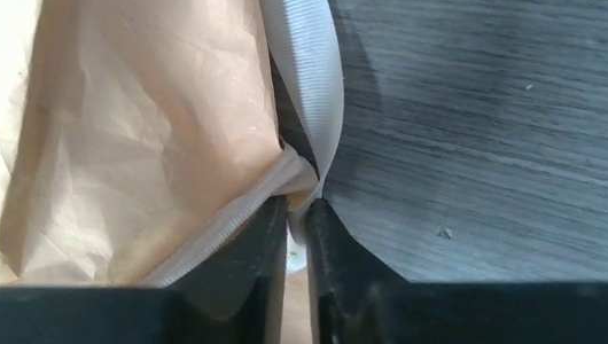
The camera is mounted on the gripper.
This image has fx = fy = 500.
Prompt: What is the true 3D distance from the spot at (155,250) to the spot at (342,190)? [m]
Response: Roughly 0.061 m.

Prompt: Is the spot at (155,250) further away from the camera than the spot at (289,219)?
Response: No.

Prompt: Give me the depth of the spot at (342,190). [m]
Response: Roughly 0.156 m.

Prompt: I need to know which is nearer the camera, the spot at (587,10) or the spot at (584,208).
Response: The spot at (587,10).

